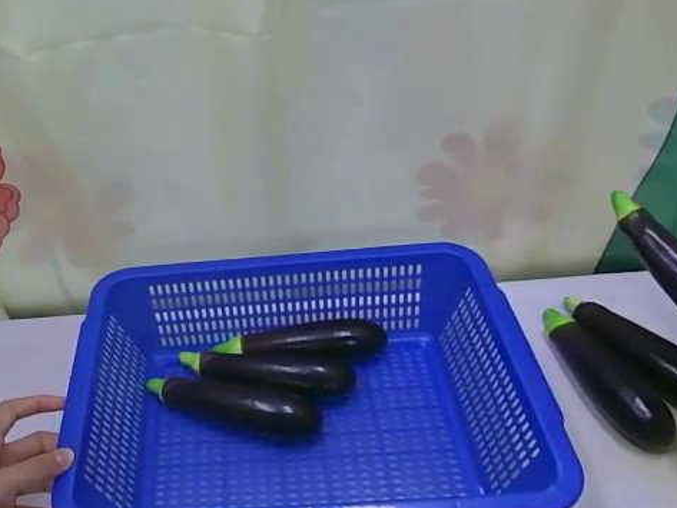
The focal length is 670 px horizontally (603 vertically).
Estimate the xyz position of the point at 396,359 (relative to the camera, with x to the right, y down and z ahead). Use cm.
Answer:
(5.2, 10.9, 65.1)

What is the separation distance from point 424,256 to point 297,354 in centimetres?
15.3

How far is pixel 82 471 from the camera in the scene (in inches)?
18.12

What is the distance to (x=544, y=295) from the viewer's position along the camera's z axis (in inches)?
28.87

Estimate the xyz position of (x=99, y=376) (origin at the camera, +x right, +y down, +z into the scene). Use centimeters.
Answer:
(-19.6, 11.3, 52.9)

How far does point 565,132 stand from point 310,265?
26.7cm

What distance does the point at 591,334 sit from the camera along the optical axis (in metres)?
0.663

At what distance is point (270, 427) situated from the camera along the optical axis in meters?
0.585

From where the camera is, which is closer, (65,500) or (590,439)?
(65,500)

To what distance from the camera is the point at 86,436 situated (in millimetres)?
480

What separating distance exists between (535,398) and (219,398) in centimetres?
26.3

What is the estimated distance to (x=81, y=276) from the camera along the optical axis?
70.0 centimetres

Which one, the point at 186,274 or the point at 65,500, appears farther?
the point at 186,274

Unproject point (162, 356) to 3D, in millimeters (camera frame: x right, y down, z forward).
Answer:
(-169, 110, 630)

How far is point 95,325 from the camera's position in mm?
551

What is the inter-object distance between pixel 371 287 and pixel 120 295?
232 mm

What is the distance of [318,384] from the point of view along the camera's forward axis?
0.610 meters

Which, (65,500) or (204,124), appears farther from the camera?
(204,124)

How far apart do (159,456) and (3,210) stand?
309 mm

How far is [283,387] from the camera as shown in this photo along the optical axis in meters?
0.606

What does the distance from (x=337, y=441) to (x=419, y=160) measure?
29.3 centimetres
